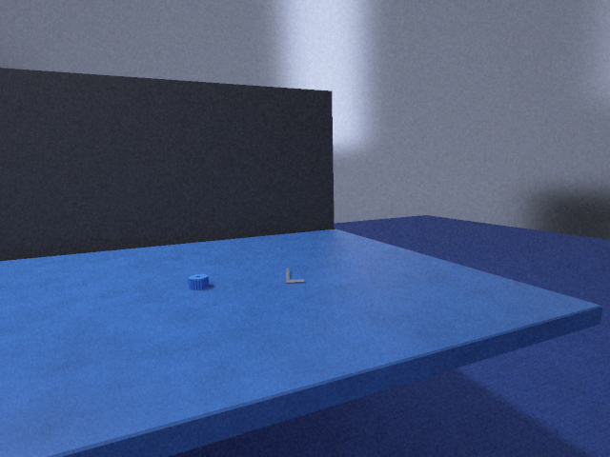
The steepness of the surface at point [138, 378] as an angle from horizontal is 0°.
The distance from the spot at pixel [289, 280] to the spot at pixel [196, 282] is 16.6 cm.
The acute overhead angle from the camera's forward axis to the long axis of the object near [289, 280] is 3°.
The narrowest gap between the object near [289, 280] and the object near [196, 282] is 14.3 cm.
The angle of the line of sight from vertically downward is 81°.
